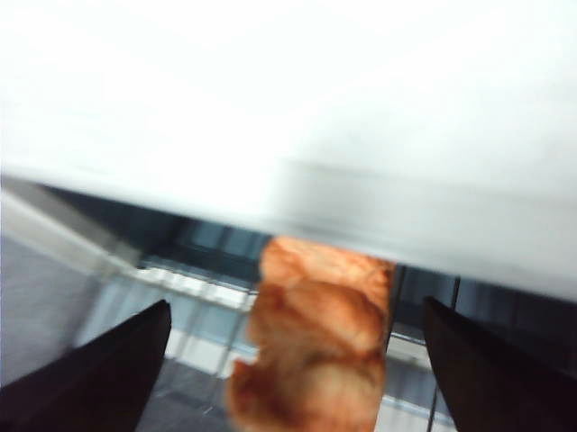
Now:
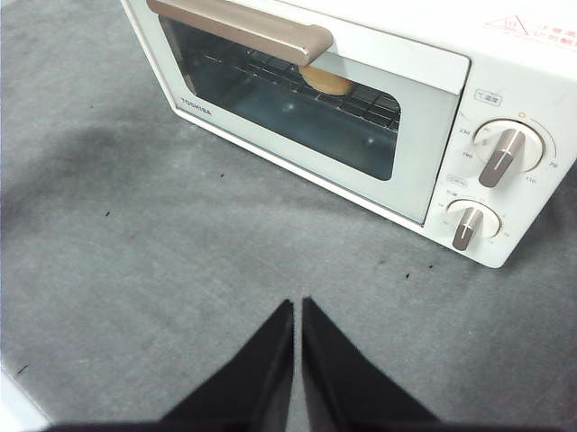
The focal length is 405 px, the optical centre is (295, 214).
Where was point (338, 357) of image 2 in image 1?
on the gripper
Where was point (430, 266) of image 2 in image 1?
out of view
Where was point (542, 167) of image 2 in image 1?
out of view
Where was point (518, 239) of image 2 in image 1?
out of view
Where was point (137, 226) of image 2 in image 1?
out of view
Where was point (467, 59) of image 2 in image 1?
out of view
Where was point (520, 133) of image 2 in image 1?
out of view
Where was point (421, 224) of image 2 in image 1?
out of view
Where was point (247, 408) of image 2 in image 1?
on the gripper
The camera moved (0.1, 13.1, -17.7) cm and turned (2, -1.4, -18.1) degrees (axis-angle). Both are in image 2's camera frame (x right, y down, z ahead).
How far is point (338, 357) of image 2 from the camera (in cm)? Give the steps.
Match in image 1: it moves with the camera, so can't triangulate
Estimated depth ≈ 8.6 cm
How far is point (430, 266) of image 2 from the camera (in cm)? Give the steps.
Match in image 1: out of view, so can't triangulate
Estimated depth ≈ 35.9 cm
